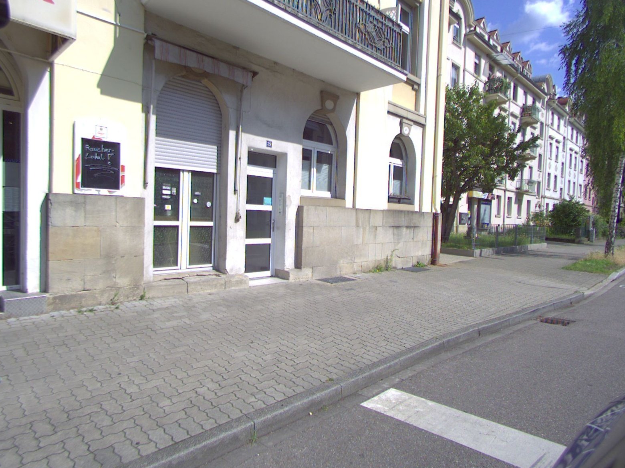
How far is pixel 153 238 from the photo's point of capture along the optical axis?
5.89 m

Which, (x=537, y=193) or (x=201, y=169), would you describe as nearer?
(x=201, y=169)

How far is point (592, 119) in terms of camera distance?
1702cm

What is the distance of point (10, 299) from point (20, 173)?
5.21 feet

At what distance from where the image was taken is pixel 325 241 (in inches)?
341

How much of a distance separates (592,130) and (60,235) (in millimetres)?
19546

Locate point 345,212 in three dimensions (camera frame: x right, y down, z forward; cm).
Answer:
(72, -47, 908)

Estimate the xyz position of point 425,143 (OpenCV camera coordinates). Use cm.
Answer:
(327, -254, 1188)

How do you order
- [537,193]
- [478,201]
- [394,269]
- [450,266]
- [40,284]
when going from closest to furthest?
1. [40,284]
2. [394,269]
3. [450,266]
4. [478,201]
5. [537,193]

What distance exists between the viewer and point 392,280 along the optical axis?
879cm

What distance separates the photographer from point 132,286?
18.1 feet

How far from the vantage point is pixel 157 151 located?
6078 mm

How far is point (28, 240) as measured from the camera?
4670mm

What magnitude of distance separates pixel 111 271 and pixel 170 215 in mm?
1400

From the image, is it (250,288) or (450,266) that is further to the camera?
(450,266)

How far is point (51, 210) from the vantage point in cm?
468

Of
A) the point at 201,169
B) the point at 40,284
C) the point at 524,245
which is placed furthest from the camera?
the point at 524,245

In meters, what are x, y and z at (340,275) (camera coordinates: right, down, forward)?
(0.60, 0.89, 8.96)

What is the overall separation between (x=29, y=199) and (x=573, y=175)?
60564mm

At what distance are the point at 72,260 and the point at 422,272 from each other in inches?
315

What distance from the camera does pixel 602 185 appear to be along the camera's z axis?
17.8 m

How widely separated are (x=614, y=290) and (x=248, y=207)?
29.3 feet

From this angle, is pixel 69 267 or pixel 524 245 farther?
pixel 524 245
